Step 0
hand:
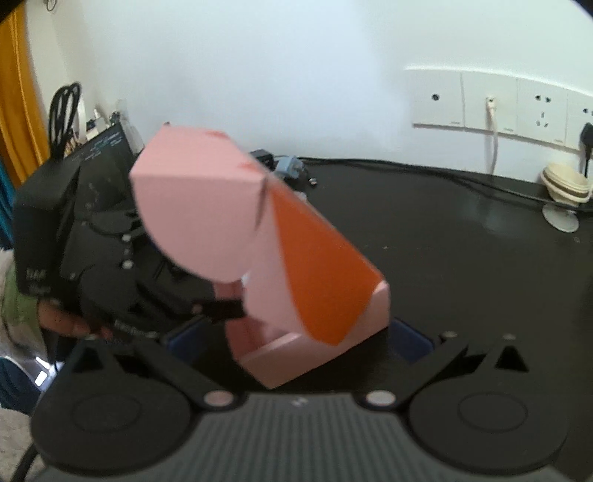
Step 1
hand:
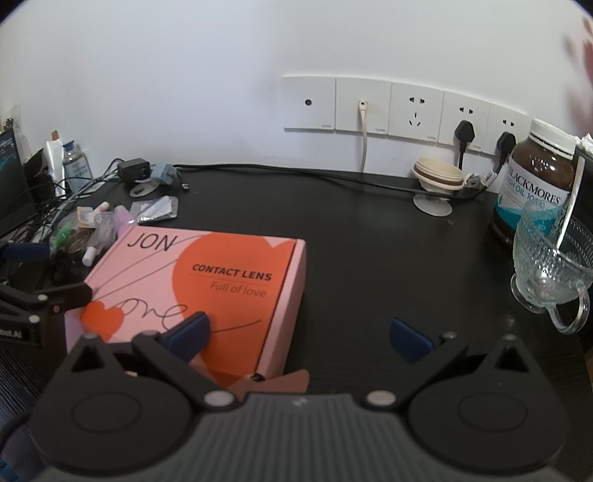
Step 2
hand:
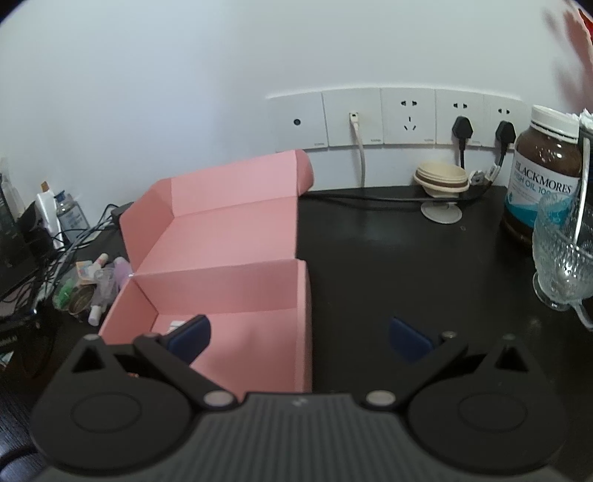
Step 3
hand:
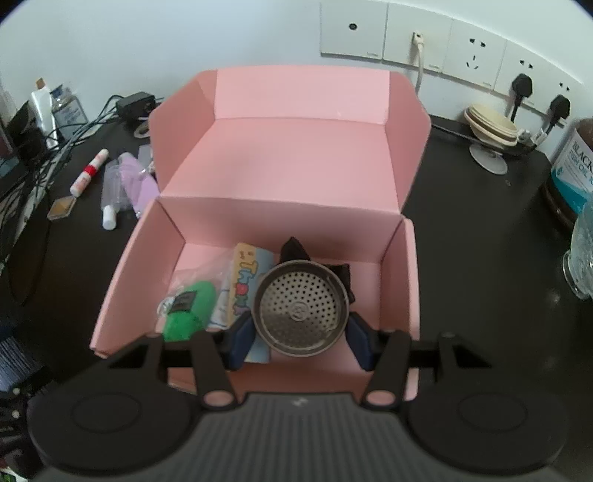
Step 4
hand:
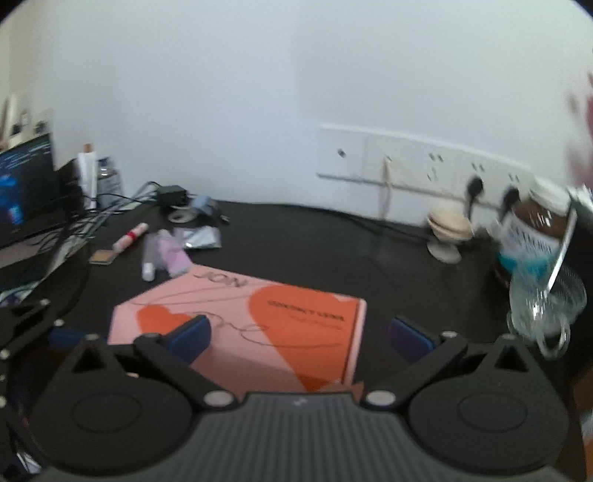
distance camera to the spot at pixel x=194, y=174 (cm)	57
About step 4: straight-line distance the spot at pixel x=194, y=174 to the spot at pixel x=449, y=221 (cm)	53
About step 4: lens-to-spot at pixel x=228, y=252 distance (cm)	40
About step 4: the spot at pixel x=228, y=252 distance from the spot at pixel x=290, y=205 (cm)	19
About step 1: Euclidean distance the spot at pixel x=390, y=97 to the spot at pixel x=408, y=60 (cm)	7
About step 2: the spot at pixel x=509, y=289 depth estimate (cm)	22
